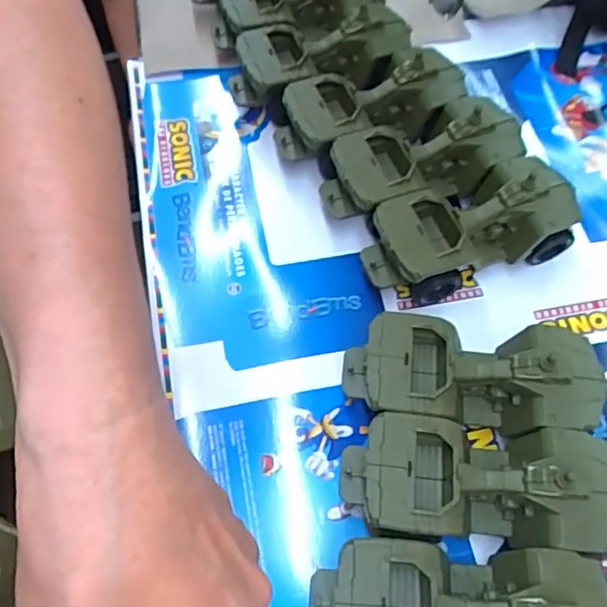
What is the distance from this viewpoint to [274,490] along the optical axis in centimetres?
46.5

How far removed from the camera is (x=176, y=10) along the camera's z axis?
90.5 centimetres

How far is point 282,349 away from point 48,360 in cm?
36.4

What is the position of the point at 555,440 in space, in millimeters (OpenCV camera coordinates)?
(175, 95, 418)

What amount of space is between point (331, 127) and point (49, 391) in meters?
0.444

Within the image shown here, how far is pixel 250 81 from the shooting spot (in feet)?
1.943

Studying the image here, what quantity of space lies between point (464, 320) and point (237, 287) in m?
0.207

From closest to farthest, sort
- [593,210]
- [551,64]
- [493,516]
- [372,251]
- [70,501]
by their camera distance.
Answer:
[70,501] < [493,516] < [372,251] < [593,210] < [551,64]

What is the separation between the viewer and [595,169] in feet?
2.002

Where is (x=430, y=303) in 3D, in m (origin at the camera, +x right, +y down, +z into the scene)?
(0.112, 0.000, 0.529)

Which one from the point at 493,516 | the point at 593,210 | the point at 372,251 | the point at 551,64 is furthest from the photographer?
the point at 551,64

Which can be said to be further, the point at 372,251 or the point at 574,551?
the point at 372,251

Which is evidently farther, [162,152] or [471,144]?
[162,152]

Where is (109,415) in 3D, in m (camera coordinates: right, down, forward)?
(-0.051, 0.030, 0.160)

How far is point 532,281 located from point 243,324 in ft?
0.870

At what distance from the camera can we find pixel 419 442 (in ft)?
1.434

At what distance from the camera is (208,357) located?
0.514 m

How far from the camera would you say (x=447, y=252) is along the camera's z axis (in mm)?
485

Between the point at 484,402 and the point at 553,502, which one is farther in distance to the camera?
the point at 484,402

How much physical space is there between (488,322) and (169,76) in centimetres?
43.4

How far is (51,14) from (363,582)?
1.125 feet

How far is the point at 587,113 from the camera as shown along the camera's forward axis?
64.7cm

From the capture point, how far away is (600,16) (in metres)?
0.693
